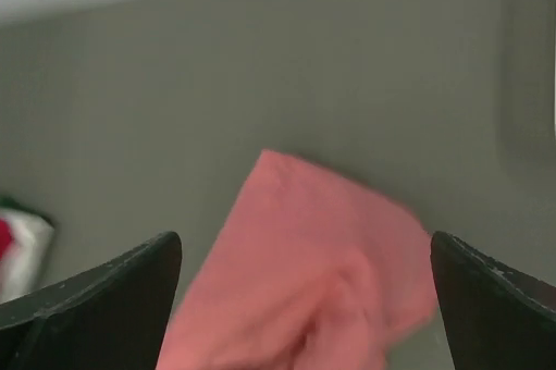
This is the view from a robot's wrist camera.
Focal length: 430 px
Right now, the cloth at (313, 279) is 8.8 inches from the gripper tips.
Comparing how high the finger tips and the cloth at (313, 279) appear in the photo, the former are higher.
